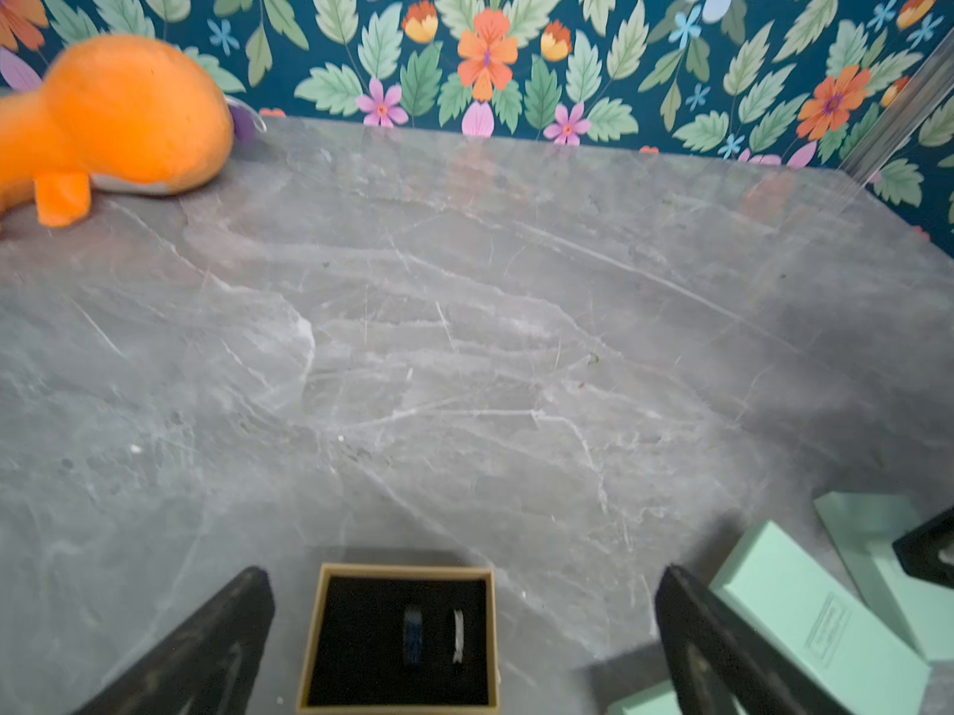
The forward distance from the fingertips along the approach axis to the tan box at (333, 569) is 0.055 metres.
Relative to the end effector, the tan box falls on the left.
